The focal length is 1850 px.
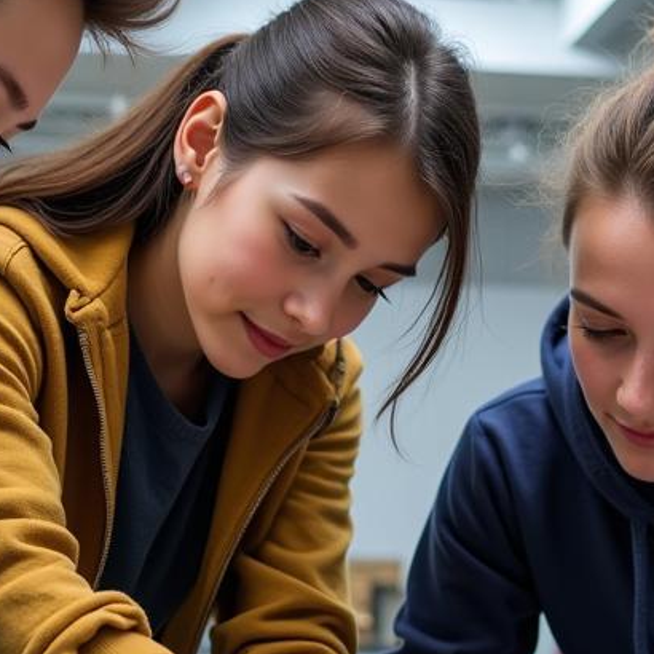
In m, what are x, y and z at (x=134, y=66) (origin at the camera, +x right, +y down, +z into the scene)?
(-0.20, -0.27, 1.95)

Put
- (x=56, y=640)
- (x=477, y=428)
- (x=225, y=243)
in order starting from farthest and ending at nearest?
(x=477, y=428) > (x=225, y=243) > (x=56, y=640)

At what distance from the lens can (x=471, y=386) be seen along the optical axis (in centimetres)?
712

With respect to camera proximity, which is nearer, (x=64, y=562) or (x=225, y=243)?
(x=64, y=562)

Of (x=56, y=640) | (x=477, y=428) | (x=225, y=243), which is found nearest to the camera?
(x=56, y=640)

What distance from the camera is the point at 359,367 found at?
5.96 feet

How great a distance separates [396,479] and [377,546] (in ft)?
0.87

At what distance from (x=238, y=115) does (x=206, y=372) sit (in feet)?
0.78

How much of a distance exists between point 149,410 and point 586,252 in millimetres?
416

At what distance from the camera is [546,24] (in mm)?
6692

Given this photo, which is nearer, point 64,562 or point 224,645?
point 64,562

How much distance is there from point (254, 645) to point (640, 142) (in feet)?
1.86

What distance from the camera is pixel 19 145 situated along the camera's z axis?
6.91 m

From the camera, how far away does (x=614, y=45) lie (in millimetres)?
6504

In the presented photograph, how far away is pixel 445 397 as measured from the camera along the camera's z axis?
701 cm

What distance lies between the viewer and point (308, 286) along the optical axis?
1.54 metres

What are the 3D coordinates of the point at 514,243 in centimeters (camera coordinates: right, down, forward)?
(77, -34, 761)

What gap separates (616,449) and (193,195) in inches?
17.7

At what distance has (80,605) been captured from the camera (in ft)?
4.20

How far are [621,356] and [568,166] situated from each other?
0.23 m

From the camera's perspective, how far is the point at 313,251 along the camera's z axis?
5.10ft

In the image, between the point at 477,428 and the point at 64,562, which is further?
the point at 477,428

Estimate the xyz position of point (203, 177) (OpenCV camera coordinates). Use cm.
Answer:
(-11, -13, 164)
